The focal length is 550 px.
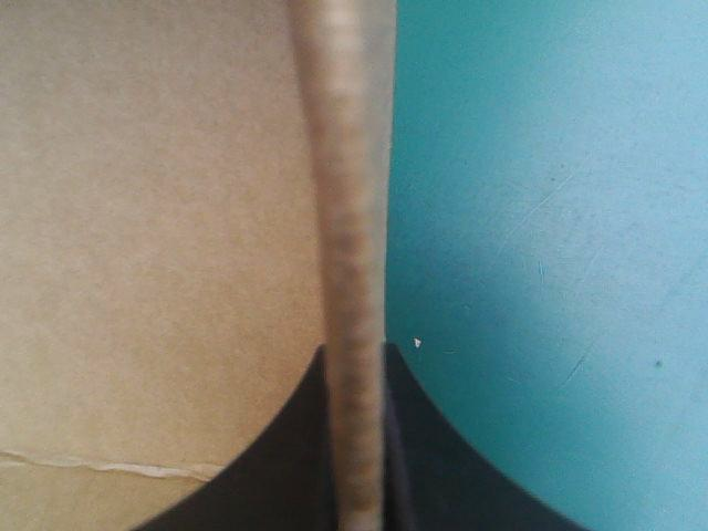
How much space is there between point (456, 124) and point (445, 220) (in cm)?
6.5

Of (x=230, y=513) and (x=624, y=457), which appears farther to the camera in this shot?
(x=624, y=457)

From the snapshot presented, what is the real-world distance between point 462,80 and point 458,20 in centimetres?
4.5

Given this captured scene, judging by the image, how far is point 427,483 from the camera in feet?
0.228

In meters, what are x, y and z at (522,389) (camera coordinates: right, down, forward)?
(0.096, 0.085, 0.312)

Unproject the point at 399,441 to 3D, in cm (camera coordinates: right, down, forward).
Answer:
(0.7, 3.0, 8.1)

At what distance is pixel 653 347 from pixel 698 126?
0.126 metres

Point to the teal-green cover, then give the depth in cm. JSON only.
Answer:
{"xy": [542, 221], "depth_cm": 32.8}

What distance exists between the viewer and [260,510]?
6.2 cm

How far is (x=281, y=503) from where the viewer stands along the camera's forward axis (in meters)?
0.064

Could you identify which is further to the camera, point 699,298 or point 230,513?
point 699,298

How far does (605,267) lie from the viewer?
1.016ft

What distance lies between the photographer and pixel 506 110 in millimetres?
351

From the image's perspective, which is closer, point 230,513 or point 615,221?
point 230,513

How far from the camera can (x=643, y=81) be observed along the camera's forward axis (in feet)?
1.062

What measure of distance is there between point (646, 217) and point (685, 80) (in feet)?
0.274

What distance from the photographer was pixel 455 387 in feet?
1.070

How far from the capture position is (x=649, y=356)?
29.2cm
